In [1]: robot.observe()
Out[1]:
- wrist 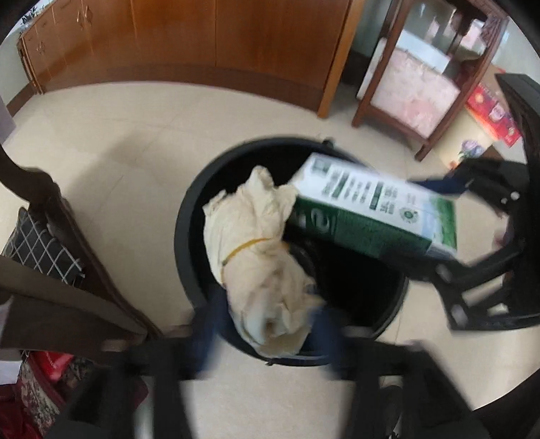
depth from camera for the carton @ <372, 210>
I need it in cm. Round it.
13

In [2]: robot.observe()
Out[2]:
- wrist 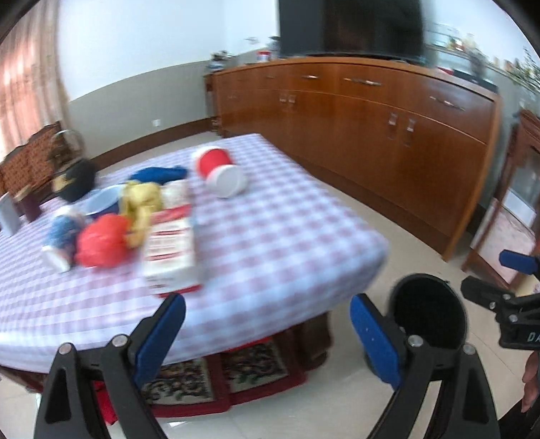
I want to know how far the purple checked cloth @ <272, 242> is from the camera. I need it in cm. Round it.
24

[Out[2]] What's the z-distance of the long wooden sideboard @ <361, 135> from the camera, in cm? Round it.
95

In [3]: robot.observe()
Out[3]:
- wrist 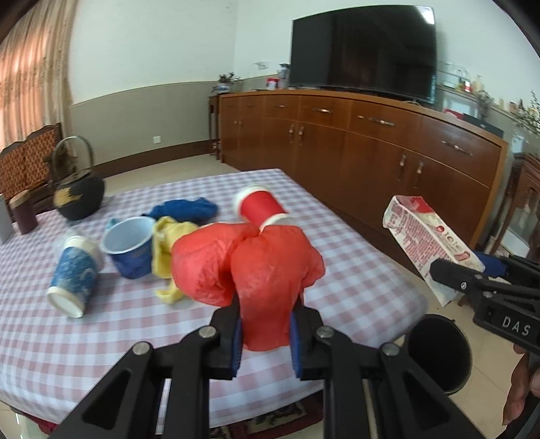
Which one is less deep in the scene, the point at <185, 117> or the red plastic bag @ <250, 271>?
red plastic bag @ <250, 271>

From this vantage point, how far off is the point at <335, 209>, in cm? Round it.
125

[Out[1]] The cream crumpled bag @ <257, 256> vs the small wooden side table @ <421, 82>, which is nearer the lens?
cream crumpled bag

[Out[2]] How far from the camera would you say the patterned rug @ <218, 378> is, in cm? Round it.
39

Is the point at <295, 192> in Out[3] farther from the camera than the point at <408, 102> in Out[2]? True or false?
false

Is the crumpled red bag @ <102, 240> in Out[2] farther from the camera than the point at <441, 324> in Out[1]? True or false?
false

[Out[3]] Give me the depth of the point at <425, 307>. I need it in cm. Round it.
21

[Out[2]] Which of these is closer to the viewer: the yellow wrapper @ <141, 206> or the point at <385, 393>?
yellow wrapper @ <141, 206>

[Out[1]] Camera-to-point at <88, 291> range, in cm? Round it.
26

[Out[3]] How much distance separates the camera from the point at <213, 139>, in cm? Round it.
248

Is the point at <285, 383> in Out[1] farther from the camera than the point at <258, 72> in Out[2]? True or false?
false

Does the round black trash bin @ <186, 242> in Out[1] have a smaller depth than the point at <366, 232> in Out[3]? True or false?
true

